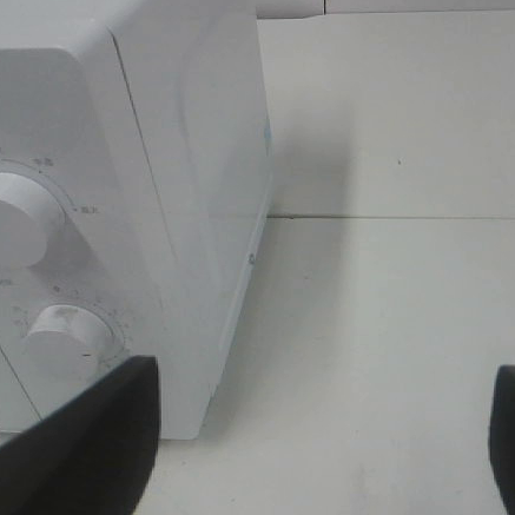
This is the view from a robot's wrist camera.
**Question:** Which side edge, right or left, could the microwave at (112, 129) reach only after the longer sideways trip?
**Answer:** right

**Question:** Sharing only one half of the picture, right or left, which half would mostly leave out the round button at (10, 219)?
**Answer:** right

